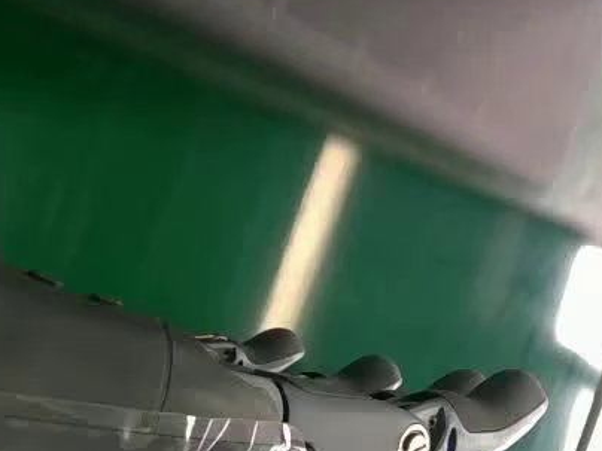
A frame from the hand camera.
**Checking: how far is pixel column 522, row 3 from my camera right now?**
35.8 cm

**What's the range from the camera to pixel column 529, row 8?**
36.2 cm

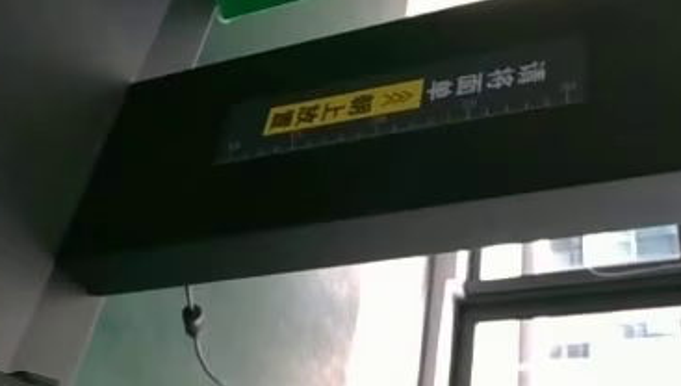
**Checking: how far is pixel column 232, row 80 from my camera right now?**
51.1 cm

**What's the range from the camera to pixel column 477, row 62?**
42.9 cm

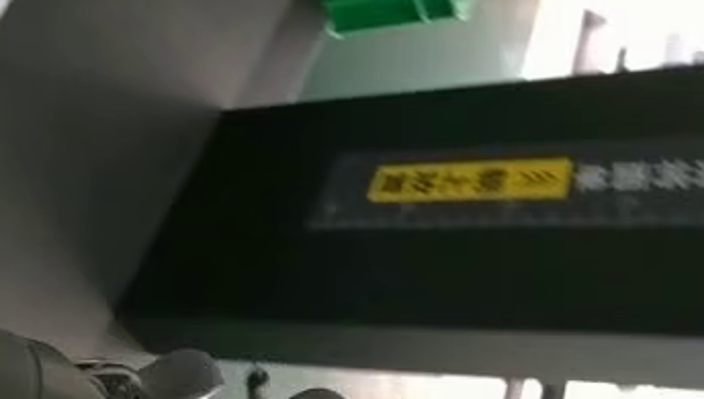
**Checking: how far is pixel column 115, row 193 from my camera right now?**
44.6 cm

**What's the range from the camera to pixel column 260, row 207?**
45.4 cm

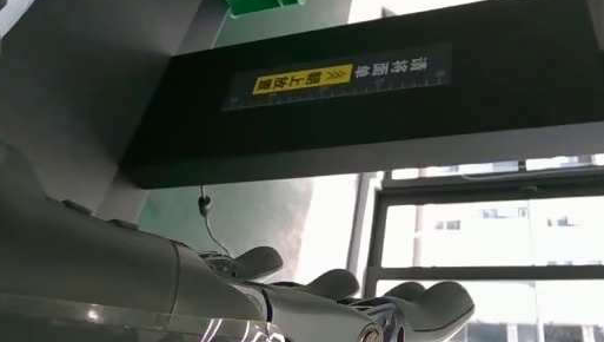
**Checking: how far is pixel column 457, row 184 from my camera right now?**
344.0 cm

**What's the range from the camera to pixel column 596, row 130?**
32.6 cm

